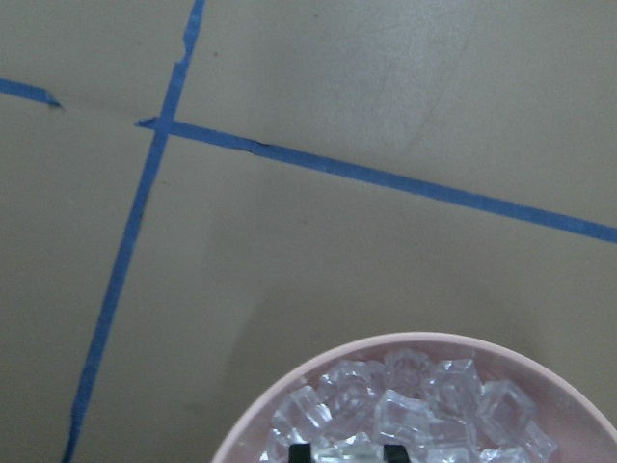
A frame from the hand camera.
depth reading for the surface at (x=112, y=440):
11 inches.
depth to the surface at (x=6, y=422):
11 inches.
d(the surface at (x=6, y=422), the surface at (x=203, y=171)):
8 inches.
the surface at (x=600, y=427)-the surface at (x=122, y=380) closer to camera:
The surface at (x=600, y=427).
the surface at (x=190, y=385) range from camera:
11 inches.
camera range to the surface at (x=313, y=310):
11 inches.
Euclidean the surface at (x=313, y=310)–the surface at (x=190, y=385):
4 inches.
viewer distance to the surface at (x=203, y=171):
12 inches.
